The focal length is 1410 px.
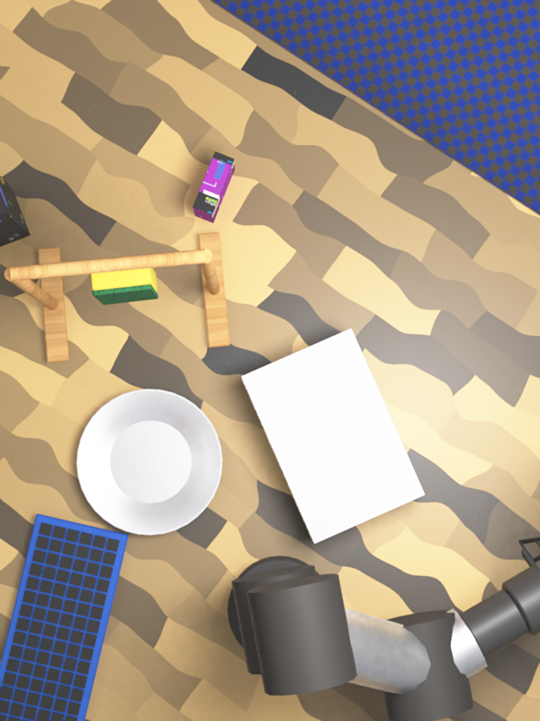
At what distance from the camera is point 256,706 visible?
193.8 centimetres

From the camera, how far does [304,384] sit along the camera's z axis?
1.882 meters

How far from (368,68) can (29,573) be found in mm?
1273

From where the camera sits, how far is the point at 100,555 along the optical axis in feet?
6.342

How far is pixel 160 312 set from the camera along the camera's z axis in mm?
1973

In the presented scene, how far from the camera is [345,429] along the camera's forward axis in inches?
73.95

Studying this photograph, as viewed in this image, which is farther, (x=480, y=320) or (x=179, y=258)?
(x=480, y=320)

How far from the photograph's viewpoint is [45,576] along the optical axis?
1931mm

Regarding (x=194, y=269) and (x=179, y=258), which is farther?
(x=194, y=269)

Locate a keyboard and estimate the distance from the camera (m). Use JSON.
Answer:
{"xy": [59, 620], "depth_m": 1.930}

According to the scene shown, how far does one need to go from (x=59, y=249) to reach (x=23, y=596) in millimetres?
482

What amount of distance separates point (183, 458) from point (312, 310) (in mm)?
274

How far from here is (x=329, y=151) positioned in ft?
6.532

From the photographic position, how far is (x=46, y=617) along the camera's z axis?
6.331 ft

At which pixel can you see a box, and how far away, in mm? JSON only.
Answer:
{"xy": [332, 436], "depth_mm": 1878}

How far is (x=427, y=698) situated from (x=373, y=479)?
0.993 feet

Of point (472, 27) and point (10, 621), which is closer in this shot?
point (10, 621)

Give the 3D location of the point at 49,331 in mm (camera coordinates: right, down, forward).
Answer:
(-307, -40, 1958)

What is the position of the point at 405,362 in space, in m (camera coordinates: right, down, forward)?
(0.190, 0.003, 1.972)
